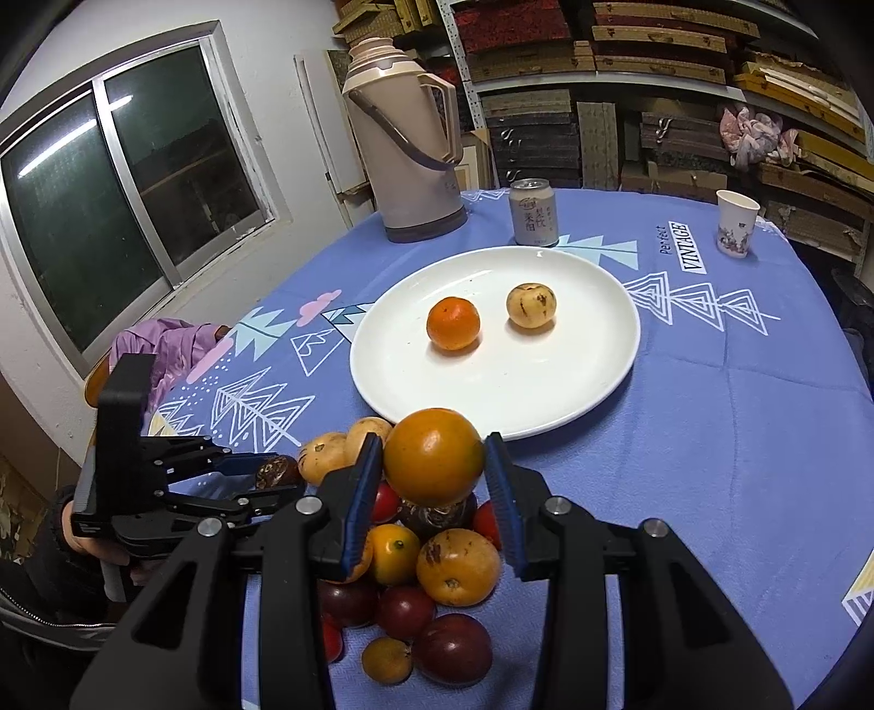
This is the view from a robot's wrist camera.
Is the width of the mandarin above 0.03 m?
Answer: yes
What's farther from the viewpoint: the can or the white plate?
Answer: the can
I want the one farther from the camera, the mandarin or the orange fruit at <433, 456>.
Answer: the mandarin
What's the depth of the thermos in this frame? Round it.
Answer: about 0.44 m
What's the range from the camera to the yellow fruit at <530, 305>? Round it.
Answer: about 0.27 m
